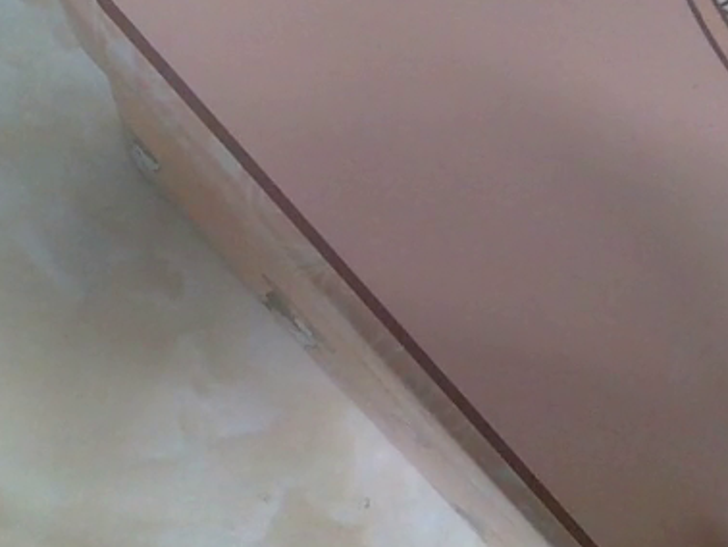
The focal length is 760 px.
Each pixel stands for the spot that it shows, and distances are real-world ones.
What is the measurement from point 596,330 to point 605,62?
3.5 centimetres

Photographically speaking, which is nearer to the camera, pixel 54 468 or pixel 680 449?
pixel 680 449

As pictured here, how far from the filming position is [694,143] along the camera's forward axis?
100 millimetres

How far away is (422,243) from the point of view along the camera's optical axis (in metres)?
0.09

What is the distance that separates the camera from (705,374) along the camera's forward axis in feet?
0.32

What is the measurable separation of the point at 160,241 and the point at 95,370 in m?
0.03

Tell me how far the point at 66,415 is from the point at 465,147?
0.359 ft

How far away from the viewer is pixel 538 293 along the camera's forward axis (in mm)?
94

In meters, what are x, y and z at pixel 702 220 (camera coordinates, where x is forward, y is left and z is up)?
(0.099, -0.044, 0.007)

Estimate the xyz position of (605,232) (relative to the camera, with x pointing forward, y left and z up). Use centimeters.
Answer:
(9.6, -3.0, 0.5)

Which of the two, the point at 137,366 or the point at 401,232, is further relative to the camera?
the point at 137,366

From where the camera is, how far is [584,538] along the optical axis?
0.09 meters

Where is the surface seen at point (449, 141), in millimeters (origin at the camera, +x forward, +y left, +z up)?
(93, -10, 16)

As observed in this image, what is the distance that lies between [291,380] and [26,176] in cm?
7.3

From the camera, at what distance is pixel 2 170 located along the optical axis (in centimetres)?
15.9

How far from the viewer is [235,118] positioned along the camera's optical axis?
8.8cm

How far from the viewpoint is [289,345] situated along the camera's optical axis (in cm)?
17.0

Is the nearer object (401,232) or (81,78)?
(401,232)

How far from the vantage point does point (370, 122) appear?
0.09 metres

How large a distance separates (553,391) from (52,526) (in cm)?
11.5
